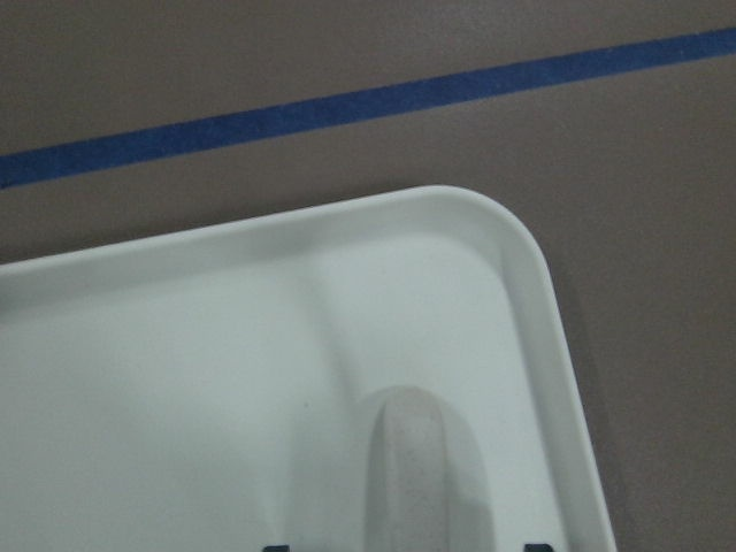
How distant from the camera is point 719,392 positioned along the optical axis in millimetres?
176

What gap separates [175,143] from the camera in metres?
0.163

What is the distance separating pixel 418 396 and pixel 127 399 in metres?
0.084

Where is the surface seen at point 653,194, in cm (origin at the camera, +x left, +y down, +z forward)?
(-9.7, -2.9, 18.1)

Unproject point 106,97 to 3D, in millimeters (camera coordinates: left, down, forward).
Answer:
(79, -55, 162)

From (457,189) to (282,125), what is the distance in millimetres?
58

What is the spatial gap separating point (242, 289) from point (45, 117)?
0.078m

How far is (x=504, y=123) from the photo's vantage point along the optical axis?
0.177 m

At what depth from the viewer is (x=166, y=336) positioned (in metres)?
0.156

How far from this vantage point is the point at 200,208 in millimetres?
162

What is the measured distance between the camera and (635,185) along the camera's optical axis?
181 millimetres

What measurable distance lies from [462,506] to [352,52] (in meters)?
0.146

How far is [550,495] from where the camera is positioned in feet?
0.539

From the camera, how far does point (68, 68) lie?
161 mm

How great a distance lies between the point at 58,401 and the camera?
15.0 centimetres

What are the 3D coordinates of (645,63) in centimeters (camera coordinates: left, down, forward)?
(-9.7, -7.5, 18.6)

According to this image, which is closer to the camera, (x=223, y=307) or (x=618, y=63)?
(x=223, y=307)

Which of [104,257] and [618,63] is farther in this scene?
[618,63]

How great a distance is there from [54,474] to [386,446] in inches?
3.67

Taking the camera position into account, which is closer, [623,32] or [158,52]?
[158,52]

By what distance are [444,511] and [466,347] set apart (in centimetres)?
4.9
